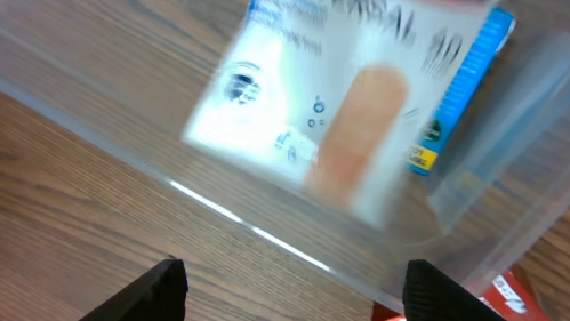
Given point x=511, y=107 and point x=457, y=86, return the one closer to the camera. point x=457, y=86
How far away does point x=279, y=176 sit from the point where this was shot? 16.1 cm
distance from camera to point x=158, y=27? 22.3 cm
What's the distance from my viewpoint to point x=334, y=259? 25.2 cm
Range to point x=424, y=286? 8.1 cm
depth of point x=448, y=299 7.1 cm
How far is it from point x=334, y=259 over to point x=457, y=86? 14.2 cm
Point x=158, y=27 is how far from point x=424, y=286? 20.8 cm
